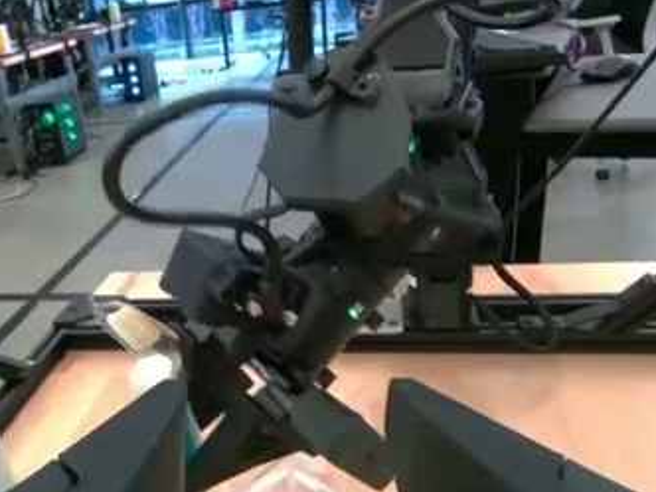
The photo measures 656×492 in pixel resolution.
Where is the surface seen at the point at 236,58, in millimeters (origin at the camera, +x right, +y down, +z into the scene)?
(-769, -1537, 5306)

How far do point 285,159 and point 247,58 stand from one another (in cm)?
529.7

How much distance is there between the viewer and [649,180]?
329.7 cm

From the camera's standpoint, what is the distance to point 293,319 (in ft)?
1.036

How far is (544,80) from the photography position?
1.126 m

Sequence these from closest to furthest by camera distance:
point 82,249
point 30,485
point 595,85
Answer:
1. point 30,485
2. point 595,85
3. point 82,249

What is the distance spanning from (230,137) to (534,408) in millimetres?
4596

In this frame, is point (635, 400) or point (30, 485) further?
point (635, 400)

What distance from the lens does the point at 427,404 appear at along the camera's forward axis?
0.095 meters

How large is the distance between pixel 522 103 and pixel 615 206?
2.198 meters

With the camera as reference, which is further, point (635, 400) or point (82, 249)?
point (82, 249)

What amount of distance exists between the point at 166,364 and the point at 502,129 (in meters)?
0.850

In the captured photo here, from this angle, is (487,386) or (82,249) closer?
(487,386)

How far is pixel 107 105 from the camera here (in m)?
5.594

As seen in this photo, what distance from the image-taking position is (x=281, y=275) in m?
0.299

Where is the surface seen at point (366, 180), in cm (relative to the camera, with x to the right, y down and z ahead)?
(1.4, -2.6, 26.7)

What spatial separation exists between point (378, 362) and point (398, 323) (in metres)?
0.045

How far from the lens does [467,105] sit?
35.0 centimetres

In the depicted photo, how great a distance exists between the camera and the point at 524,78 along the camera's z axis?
3.386 feet

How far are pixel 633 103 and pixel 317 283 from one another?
92.8 centimetres

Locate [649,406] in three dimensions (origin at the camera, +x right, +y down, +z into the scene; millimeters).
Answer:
(234, 119, 506)

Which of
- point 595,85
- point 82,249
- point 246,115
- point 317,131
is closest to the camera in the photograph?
point 317,131

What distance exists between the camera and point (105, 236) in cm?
326.3
